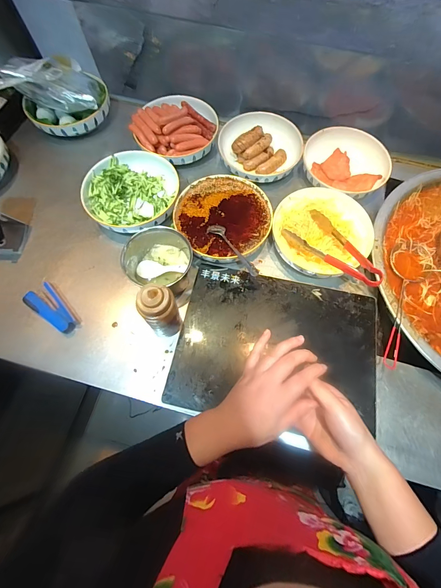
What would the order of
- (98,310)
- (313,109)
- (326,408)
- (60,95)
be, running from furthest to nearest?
(313,109)
(60,95)
(98,310)
(326,408)

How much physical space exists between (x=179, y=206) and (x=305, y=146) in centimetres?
37.7

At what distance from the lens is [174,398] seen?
58.9 cm

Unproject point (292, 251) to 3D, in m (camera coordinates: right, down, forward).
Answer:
(0.171, -0.105, 0.704)

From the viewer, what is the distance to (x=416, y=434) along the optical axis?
588 mm

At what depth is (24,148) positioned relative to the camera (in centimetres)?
85.6

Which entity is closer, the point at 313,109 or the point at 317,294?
the point at 317,294

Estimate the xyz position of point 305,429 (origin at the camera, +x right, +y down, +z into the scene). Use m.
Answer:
(0.113, 0.175, 0.415)

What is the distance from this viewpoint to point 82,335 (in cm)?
65.5

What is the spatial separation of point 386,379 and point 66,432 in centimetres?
103.3

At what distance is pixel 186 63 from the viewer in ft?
5.30

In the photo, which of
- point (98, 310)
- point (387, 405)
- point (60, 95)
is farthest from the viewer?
point (60, 95)

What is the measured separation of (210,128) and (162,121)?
0.14m

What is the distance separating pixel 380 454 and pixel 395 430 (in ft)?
0.93

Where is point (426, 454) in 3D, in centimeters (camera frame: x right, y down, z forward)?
(38.1, 29.3, 57.6)

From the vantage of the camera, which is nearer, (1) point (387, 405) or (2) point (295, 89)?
(1) point (387, 405)

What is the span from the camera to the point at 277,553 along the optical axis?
0.795 ft

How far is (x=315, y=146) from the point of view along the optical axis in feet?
2.53

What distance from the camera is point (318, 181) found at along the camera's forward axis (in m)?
0.72

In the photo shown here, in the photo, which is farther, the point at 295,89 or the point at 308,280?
the point at 295,89

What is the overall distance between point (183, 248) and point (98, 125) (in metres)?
0.47

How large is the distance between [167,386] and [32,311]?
13.64 inches

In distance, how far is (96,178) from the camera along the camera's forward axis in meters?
0.73
